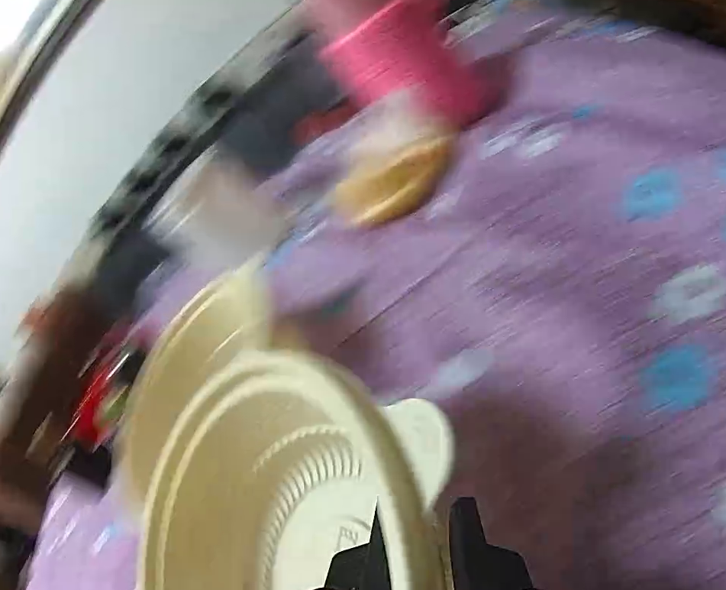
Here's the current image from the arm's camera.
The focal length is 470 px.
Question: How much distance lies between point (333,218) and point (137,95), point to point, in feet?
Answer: 4.8

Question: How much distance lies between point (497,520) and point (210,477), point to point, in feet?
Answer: 0.3

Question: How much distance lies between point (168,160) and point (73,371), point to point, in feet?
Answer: 2.7

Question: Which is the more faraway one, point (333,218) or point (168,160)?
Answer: point (168,160)

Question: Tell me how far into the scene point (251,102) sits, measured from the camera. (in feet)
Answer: 4.4

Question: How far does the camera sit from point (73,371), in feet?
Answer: 5.0

